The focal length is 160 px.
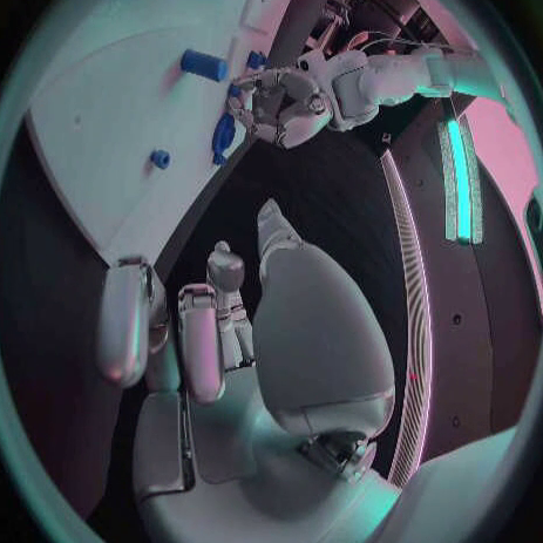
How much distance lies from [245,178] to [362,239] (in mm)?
861

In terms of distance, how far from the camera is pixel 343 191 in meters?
1.10

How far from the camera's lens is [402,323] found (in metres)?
1.02

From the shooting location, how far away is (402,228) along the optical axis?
1.37 metres

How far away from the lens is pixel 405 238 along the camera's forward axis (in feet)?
4.32

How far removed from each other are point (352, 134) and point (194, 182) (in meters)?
2.37

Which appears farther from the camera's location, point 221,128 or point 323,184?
point 323,184

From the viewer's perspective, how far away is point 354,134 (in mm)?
1766

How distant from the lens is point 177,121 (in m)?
0.12

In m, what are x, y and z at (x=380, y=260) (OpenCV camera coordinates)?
(0.847, -0.067, 1.069)

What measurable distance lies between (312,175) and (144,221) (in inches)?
42.44

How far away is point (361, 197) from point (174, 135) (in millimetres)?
1459

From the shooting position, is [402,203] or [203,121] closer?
[203,121]

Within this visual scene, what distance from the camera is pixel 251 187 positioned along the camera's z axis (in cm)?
79.6

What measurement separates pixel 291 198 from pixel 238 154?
480 millimetres

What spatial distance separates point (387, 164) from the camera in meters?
1.80

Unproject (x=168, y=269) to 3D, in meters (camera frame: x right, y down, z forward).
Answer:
(-0.220, -0.004, 0.296)

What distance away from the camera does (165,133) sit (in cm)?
11.3

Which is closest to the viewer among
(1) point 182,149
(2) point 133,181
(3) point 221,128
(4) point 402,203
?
(2) point 133,181

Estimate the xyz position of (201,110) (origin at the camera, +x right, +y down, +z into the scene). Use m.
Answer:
(-0.087, -0.164, 0.150)

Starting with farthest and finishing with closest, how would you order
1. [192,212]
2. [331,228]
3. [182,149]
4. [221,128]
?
[331,228], [192,212], [221,128], [182,149]

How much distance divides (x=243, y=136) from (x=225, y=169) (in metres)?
0.09

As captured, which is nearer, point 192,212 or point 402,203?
point 192,212
